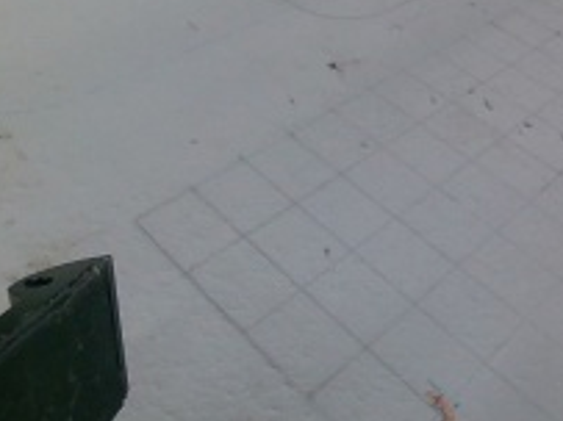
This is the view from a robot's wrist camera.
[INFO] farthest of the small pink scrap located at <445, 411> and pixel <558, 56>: Pixel <558, 56>
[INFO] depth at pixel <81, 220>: 0.175 m
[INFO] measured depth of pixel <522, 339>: 0.153 m
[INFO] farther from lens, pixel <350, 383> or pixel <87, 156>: Pixel <87, 156>
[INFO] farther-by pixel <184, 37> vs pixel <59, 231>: 0.065 m
